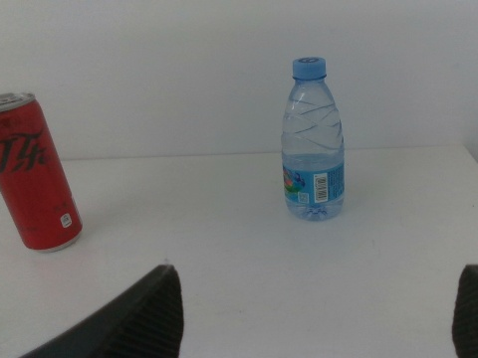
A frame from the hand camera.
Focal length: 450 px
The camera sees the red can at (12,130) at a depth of 39.4 centimeters.
